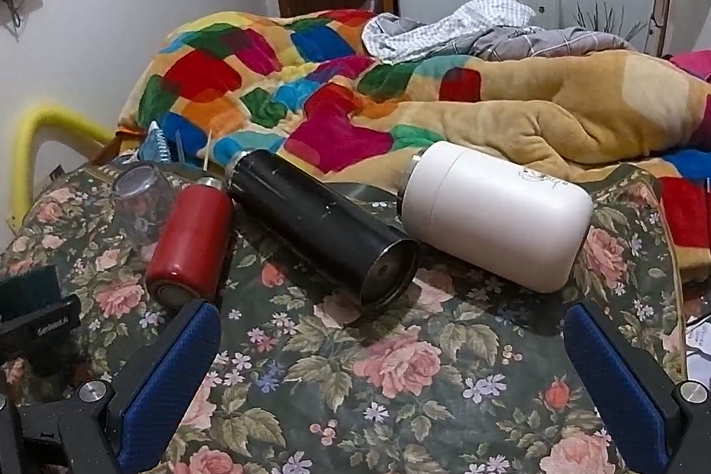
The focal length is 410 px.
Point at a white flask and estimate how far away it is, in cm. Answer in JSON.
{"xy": [493, 213], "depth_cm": 27.0}
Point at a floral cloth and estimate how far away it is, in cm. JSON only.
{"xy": [401, 413], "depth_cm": 23.3}
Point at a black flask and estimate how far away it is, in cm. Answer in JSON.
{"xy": [323, 225], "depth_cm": 29.1}
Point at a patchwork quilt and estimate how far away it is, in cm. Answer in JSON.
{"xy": [401, 96], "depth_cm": 76.8}
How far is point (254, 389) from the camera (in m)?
0.25
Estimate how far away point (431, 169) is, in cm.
29.7
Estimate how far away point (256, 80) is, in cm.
82.8
